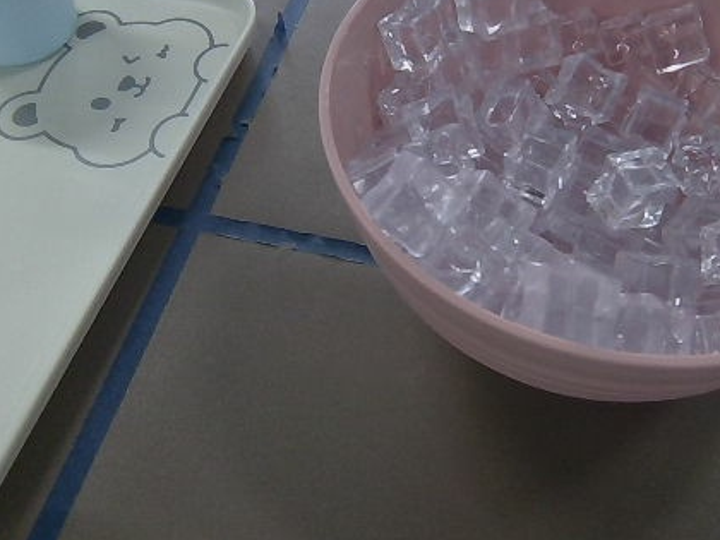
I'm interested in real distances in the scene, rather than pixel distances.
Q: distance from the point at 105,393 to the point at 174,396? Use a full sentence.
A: The 3D distance between the point at 105,393 and the point at 174,396 comes to 2.6 centimetres.
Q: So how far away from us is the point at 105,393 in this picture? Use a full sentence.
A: The camera is separated from the point at 105,393 by 31.4 centimetres.
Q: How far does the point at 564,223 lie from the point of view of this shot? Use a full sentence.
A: Measured from the camera, the point at 564,223 is 29.1 centimetres away.
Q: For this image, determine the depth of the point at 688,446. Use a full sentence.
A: Looking through the camera, the point at 688,446 is about 28.9 centimetres away.
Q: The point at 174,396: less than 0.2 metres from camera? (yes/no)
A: No
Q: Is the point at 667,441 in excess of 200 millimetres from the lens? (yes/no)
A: Yes
